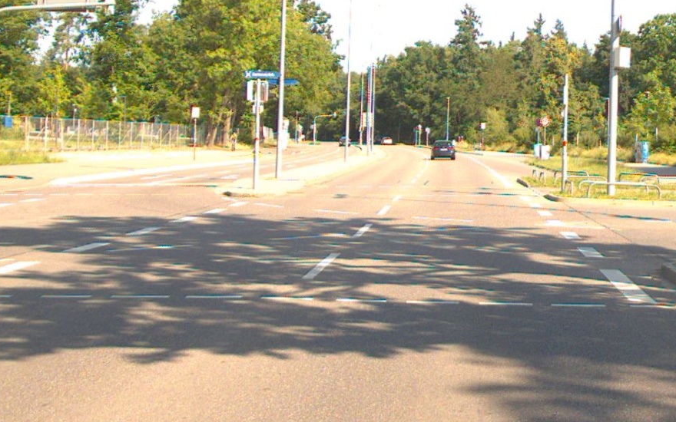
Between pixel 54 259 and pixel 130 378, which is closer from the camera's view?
pixel 130 378

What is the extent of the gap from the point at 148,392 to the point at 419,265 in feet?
25.6

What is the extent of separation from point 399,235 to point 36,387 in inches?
486

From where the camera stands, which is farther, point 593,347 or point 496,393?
point 593,347

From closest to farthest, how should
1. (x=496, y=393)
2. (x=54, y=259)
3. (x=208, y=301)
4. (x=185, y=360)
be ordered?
(x=496, y=393)
(x=185, y=360)
(x=208, y=301)
(x=54, y=259)

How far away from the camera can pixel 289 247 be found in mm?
17834

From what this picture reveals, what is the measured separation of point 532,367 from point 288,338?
2101mm

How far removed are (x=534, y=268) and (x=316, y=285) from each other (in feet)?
10.5

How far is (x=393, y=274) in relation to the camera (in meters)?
14.3

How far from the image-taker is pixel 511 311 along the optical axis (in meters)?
11.2

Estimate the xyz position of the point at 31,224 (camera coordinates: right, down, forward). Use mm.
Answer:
(-5504, 203, 23560)

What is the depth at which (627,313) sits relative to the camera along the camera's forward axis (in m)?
10.9

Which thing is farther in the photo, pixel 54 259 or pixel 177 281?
pixel 54 259

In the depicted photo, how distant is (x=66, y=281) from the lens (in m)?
13.6

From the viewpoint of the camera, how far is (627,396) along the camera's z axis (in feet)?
24.5

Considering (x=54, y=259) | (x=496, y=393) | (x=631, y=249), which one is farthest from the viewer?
(x=631, y=249)

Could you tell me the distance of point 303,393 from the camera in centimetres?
767

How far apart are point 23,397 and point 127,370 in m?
0.99

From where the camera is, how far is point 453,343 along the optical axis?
9422 mm

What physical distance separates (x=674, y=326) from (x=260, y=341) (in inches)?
135

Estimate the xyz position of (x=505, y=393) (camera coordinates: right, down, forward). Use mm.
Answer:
(1021, 1067, 7591)

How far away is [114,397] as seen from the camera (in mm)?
7582

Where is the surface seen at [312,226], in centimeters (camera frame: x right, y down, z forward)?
(-43, 26, 2196)
